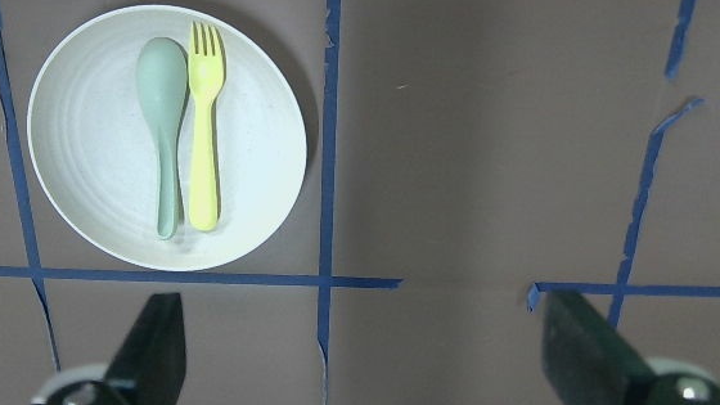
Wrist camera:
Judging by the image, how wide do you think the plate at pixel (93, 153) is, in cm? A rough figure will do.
The plate at pixel (93, 153): about 20cm.
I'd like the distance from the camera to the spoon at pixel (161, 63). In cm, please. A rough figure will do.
The depth is 41cm.
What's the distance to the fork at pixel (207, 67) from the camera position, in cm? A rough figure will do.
Maybe 41cm.
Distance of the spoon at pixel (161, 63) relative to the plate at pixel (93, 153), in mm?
Around 93mm, point to point.
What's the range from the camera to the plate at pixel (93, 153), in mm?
It's 447mm away.
